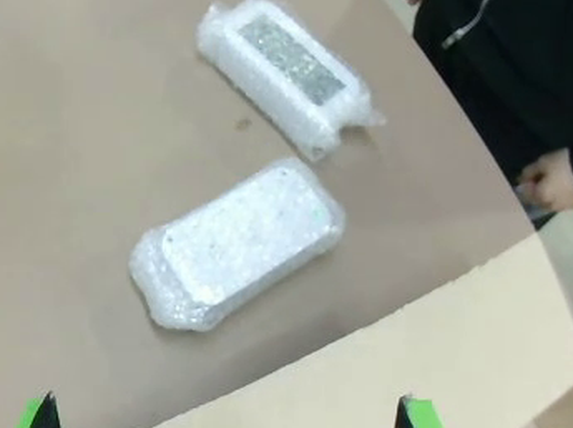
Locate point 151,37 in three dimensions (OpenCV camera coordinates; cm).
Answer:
(-13.2, -18.0, 58.1)

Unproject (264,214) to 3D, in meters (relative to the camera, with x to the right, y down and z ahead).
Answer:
(-0.017, 0.001, 0.473)

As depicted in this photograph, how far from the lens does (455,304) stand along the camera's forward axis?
15.80 inches

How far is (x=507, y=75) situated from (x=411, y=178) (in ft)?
0.740

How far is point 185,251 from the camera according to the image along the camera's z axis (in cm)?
44.4

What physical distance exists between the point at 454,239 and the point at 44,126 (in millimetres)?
400

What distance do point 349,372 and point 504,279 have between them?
14.2cm

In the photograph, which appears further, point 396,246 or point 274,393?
point 396,246

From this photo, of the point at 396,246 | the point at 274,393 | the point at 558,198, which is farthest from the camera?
the point at 558,198

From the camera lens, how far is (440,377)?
38.4cm

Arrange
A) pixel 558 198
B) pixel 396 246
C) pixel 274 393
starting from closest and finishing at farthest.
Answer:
pixel 274 393, pixel 396 246, pixel 558 198

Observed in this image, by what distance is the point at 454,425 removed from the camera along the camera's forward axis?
37.8cm

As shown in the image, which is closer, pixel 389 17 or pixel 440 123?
pixel 440 123

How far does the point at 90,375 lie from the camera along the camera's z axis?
439 mm

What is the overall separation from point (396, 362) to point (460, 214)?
25.1 cm

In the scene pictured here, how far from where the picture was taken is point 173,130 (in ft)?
1.784

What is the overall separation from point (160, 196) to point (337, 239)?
0.157 meters

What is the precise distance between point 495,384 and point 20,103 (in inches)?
18.45

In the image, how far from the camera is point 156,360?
457mm

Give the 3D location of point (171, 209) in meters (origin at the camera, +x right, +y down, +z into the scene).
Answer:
(-0.098, -0.004, 0.512)

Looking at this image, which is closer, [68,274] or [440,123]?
[68,274]

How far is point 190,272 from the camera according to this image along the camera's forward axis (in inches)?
17.25

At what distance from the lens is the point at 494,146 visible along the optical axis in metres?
0.791
